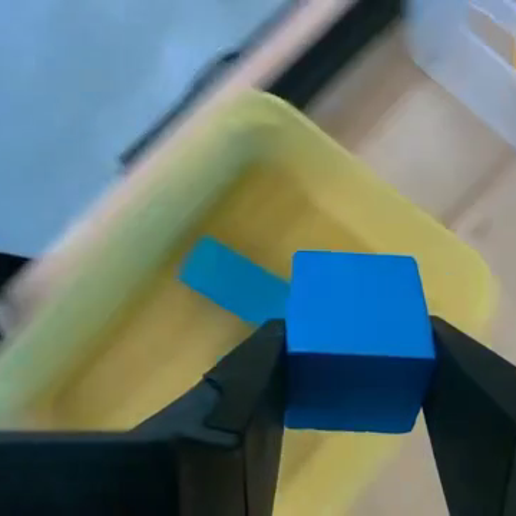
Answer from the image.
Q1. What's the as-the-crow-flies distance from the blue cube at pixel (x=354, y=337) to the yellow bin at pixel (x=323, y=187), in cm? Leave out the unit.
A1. 14.0

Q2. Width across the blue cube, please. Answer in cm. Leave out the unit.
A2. 2.9

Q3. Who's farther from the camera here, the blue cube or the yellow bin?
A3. yellow bin

